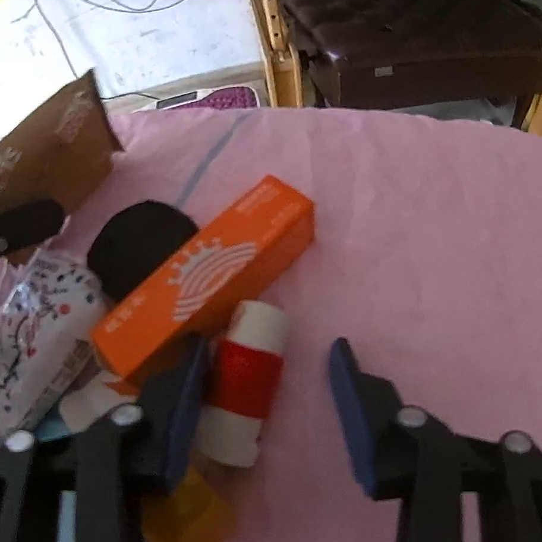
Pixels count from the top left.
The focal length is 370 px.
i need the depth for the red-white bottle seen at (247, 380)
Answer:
The estimated depth of the red-white bottle seen at (247, 380) from the camera is 10.6 cm.
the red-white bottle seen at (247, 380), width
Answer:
For the red-white bottle seen at (247, 380), the width is 2.1 cm.
